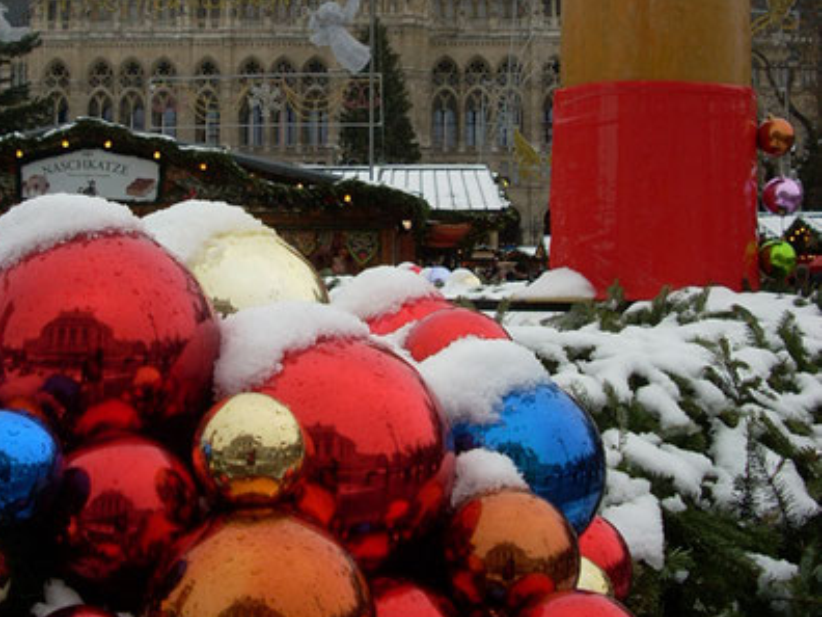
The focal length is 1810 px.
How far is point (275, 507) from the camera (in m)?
1.463
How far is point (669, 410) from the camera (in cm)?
201.6
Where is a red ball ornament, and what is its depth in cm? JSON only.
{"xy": [96, 337], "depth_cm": 151.9}
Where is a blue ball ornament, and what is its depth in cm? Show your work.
Location: (546, 447)
Endpoints: (499, 408), (603, 495)
Size in the image = √((603 − 499)² + (495 − 408)²) = 136 px
Actual size ≈ 12.1 cm
Depth = focal length × actual size / size in the image = 1810 × 12.1 / 136 = 161.0 cm
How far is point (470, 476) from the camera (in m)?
1.587
